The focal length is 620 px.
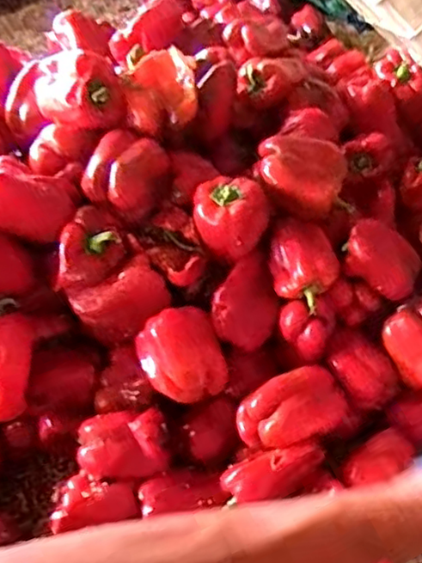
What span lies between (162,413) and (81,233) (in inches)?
9.77

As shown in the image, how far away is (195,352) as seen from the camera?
2.550 ft

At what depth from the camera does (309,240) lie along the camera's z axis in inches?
31.02

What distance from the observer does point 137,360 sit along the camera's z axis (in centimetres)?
81.9

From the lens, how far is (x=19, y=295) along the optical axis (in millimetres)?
839

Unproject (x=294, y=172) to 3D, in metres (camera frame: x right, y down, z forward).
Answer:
(0.111, -0.140, 0.816)

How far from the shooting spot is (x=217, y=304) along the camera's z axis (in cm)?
79.7

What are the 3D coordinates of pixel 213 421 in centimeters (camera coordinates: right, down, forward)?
(0.5, 18.8, 82.8)

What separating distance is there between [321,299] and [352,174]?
20.1 centimetres

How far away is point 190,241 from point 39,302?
0.21 m

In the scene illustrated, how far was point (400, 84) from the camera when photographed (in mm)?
940

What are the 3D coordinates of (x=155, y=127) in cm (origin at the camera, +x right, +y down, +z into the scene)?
(-6.7, -19.9, 85.7)

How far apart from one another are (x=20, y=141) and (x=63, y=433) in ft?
1.33

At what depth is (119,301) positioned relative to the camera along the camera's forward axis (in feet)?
2.65

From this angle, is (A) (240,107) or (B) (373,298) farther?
(A) (240,107)

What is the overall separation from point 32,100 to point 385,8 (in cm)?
53.9

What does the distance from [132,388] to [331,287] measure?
290 mm

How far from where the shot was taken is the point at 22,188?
0.80 m

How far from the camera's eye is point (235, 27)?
981 mm
